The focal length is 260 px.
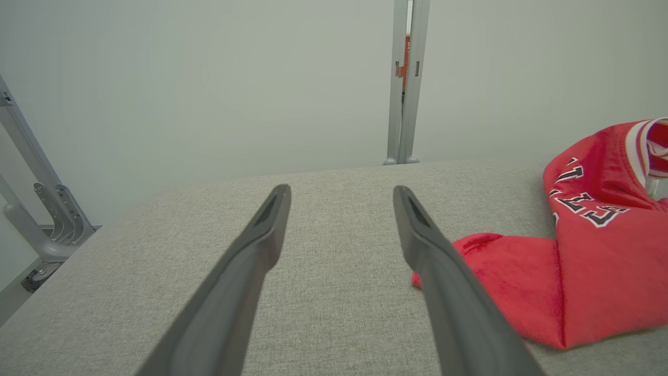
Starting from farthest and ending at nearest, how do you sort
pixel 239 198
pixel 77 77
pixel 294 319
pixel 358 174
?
pixel 77 77 > pixel 358 174 > pixel 239 198 > pixel 294 319

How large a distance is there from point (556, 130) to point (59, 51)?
52.34 inches

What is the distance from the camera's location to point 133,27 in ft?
1.800

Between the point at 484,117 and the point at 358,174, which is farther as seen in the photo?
the point at 484,117

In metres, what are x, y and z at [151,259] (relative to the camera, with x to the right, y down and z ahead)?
(-0.199, 0.087, 0.273)

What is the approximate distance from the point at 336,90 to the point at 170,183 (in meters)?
0.554

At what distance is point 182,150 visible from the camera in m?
0.699

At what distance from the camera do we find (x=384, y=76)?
638 millimetres

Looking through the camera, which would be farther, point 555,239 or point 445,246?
point 555,239

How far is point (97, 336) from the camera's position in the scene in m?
0.200

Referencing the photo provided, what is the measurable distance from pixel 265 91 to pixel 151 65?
0.270m

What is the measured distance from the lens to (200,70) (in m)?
0.603

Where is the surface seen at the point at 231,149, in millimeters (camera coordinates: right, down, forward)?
(-283, -86, 706)

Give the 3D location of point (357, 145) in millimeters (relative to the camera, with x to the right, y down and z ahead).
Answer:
(66, -97, 725)

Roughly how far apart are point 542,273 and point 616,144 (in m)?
0.185

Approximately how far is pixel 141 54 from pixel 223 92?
199 mm

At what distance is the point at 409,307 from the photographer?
20.5cm

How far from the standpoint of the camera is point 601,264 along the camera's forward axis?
0.621ft

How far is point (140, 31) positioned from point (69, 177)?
1.645ft

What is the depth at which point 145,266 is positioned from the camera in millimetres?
264

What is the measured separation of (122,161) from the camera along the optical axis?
0.703 m

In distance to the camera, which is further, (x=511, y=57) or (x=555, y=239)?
(x=511, y=57)

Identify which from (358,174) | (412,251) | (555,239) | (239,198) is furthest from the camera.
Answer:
(358,174)
